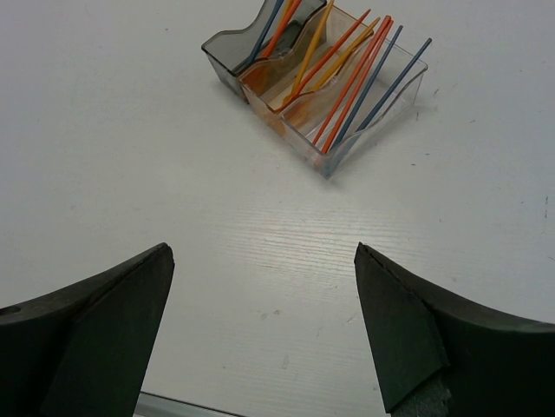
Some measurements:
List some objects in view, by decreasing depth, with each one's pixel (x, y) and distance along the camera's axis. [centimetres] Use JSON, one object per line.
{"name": "clear plastic organizer", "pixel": [228, 52], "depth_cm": 47.0}
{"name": "clear plastic organizer", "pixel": [265, 84], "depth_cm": 45.9}
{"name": "orange stick", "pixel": [267, 52], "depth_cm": 45.6}
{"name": "yellow stick", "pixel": [313, 44], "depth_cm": 43.0}
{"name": "yellow stick", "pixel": [368, 31], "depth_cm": 39.4}
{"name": "orange stick", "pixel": [381, 36], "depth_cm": 38.6}

